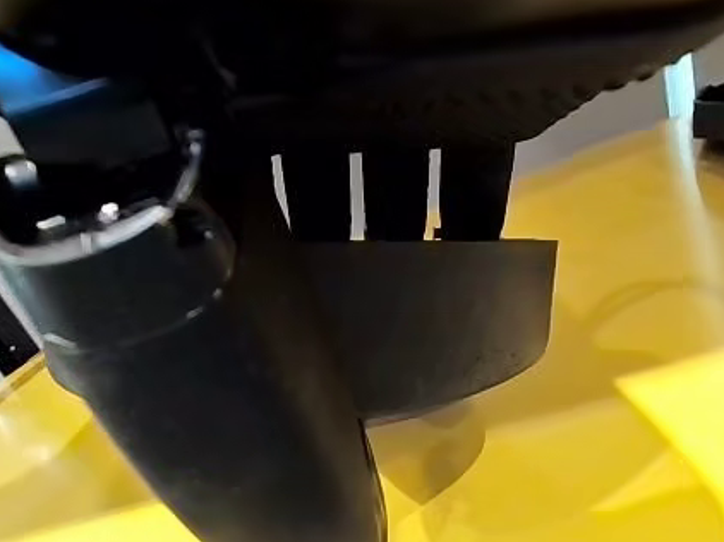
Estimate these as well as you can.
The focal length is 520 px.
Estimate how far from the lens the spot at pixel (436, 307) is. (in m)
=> 0.094 m.
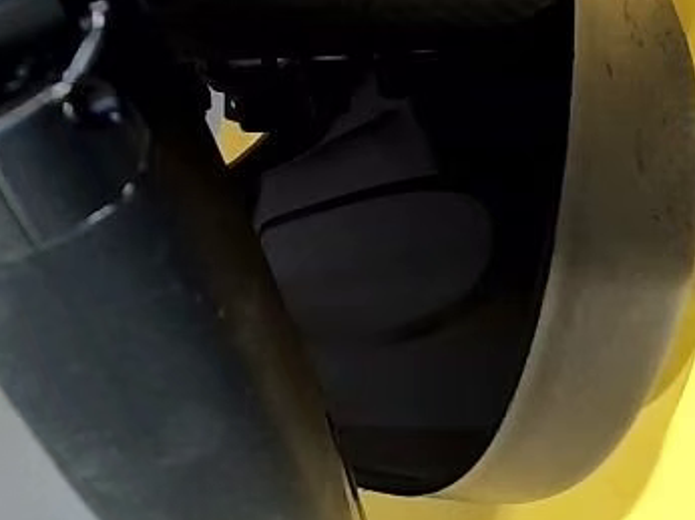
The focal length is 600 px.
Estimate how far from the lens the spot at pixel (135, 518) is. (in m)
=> 0.067 m.
